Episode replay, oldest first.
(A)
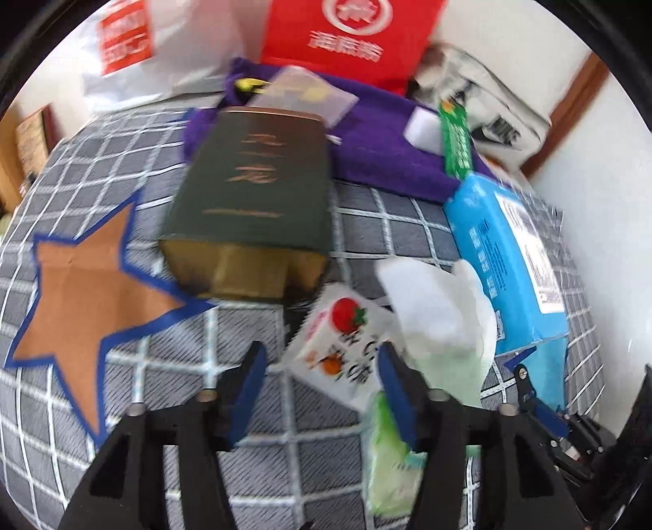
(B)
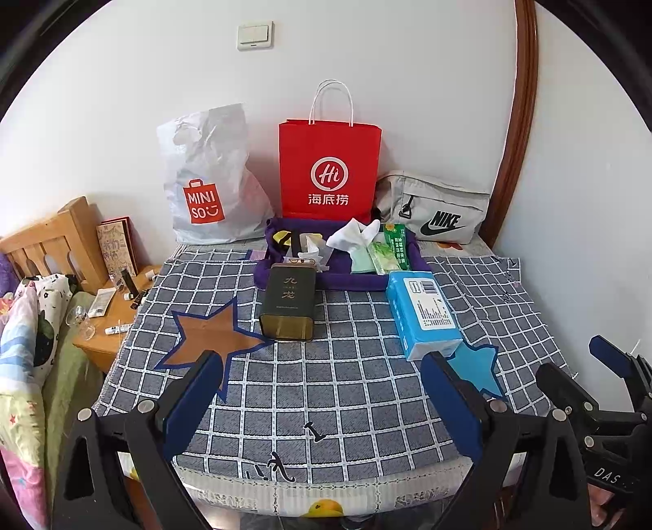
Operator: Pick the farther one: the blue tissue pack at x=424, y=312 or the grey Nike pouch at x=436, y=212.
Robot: The grey Nike pouch
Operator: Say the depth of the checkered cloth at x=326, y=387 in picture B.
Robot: Approximately 33.2cm
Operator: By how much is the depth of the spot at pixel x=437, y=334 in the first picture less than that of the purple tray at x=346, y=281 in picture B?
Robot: 35.8cm
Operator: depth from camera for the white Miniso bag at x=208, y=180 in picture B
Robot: Approximately 43.4cm
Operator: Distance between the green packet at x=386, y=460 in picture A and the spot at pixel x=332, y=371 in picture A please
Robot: Approximately 6.1cm
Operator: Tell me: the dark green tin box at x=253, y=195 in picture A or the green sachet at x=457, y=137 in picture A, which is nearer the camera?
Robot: The dark green tin box
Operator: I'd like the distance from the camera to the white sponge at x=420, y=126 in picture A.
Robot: Approximately 24.9cm
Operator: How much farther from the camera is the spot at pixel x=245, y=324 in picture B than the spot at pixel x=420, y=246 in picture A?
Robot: 20.7cm
